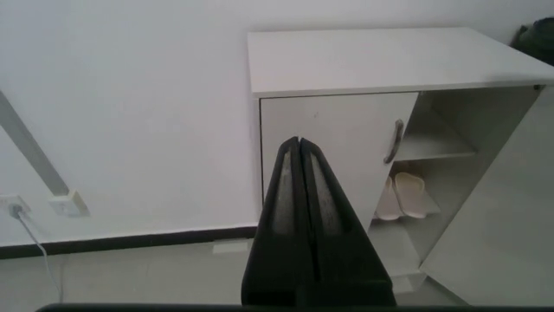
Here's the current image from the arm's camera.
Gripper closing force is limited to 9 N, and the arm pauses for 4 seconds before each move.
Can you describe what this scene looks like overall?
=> A dark gripper points into a plain room with a pale floor, a white wall and a dark baseboard. A white cabinet with a handled door and open shelves stands against the wall, with pale footwear on one shelf. On the left, a cable is plugged in low on the wall.
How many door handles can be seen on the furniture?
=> One
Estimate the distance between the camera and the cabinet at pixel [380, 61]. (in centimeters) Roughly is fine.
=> 48 cm
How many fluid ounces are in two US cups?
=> 16 fluid ounces
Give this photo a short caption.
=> Gripper facing a white cabinet
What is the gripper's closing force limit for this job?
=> 9 N
